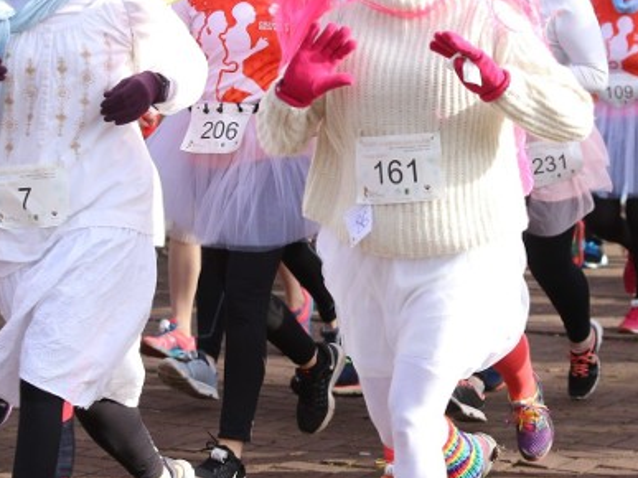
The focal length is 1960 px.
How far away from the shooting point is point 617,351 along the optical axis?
895 cm

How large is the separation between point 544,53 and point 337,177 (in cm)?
63

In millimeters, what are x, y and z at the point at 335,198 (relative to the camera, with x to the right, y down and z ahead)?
(43, -106, 5160)

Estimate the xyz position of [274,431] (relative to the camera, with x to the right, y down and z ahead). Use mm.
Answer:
(-163, 705, 7252)

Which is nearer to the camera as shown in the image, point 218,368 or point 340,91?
point 340,91

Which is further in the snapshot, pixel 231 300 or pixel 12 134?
pixel 231 300

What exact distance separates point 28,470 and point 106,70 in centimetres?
105

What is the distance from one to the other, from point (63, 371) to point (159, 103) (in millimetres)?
742

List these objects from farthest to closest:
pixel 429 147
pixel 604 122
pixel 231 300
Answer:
pixel 604 122, pixel 231 300, pixel 429 147

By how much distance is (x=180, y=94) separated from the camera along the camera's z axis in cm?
518

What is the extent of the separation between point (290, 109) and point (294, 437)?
7.85 feet

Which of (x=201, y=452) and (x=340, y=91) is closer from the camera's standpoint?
(x=340, y=91)

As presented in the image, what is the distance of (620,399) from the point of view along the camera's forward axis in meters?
7.83

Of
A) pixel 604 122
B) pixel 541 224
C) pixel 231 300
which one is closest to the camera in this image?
pixel 231 300

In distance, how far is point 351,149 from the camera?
5.05m

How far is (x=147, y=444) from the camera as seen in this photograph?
17.5ft

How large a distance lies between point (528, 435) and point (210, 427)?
4.47ft

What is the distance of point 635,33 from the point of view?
9.56m

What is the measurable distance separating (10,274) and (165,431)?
2220mm

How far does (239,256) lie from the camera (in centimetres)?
639

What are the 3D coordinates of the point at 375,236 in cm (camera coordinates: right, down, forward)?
(14, -1, 496)

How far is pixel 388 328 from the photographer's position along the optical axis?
5.06 meters

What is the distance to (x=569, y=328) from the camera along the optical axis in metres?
7.69
